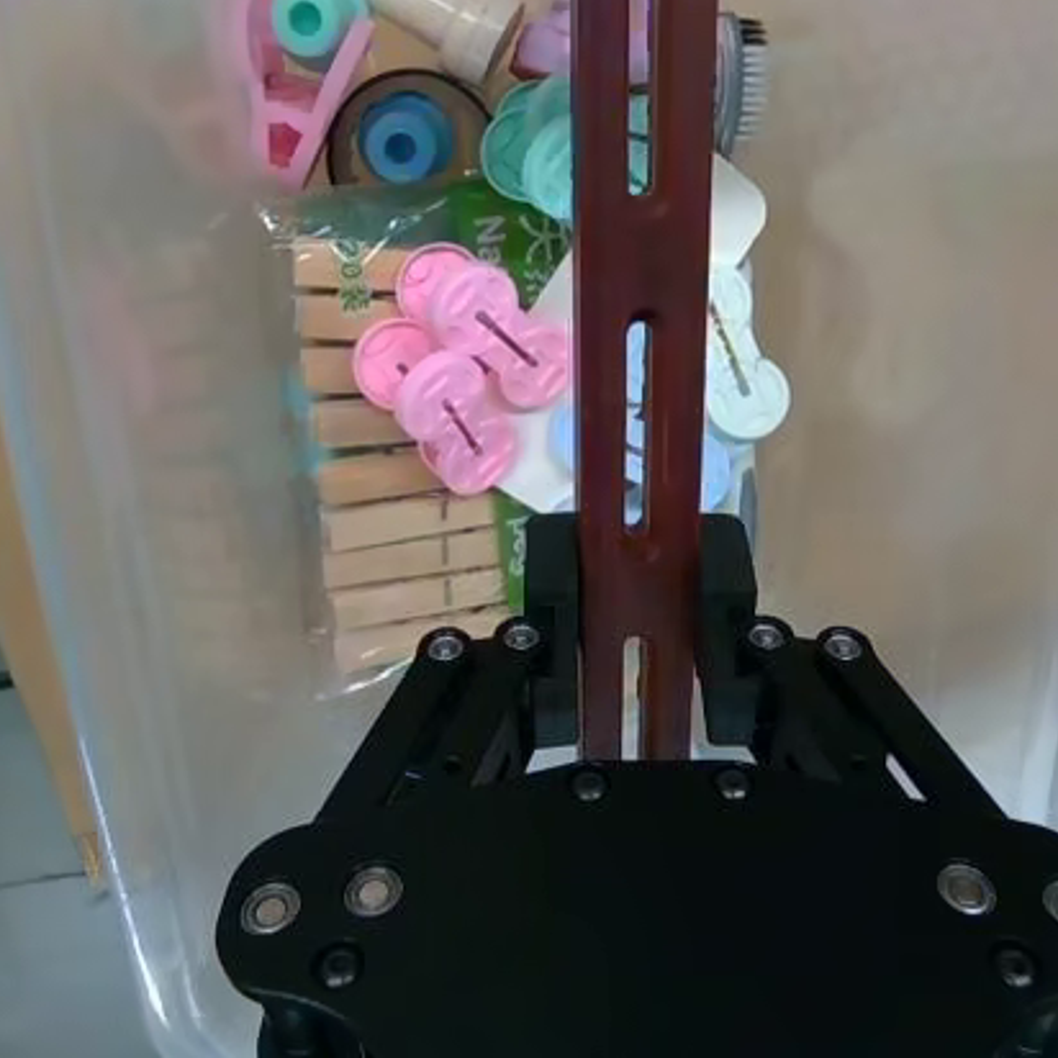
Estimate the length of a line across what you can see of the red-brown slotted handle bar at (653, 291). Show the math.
Real size ≈ 2.0 cm
Edges: (576, 291), (704, 291)
Size in pixels = 704 - 576 = 128 px
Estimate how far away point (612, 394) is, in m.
0.156
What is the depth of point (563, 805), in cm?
11.9
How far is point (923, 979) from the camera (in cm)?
9.8
